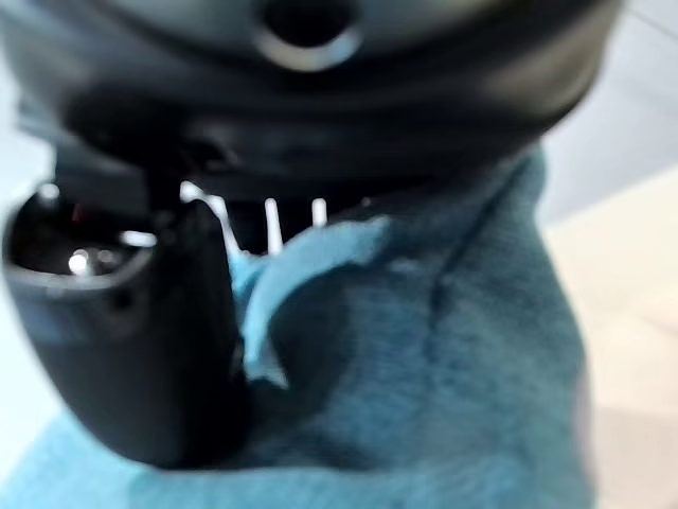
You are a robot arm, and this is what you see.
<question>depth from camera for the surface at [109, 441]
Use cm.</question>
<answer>Looks like 6.4 cm.</answer>
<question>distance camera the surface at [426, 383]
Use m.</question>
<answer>About 0.063 m from the camera.</answer>
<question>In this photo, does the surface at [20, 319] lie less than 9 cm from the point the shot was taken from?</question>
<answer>Yes</answer>
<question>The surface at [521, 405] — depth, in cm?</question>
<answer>6.5 cm.</answer>
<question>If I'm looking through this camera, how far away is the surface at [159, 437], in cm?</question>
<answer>About 6.2 cm from the camera.</answer>
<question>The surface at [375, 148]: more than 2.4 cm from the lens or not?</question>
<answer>Yes</answer>
